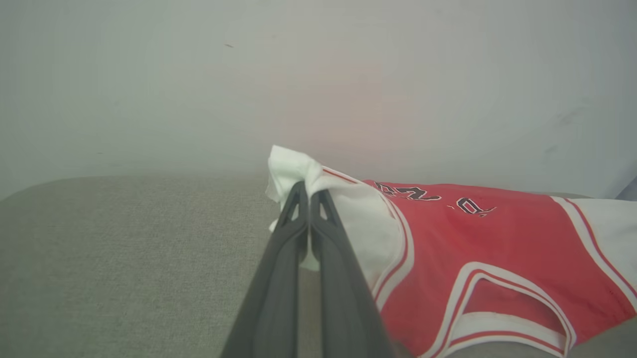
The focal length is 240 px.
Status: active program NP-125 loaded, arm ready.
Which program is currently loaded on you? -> NP-125
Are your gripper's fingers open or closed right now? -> Closed, or nearly so
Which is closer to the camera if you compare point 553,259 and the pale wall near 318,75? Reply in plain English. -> The closer one is point 553,259.
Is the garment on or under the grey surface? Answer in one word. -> On
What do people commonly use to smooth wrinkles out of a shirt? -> An iron
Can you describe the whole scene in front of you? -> A red and white garment with striped trim and dark lettering lies crumpled on a grey surface. The two dark fingers of my gripper reach in from the bottom, with their tips at the white part of the fabric. A plain, pale background rises behind it.
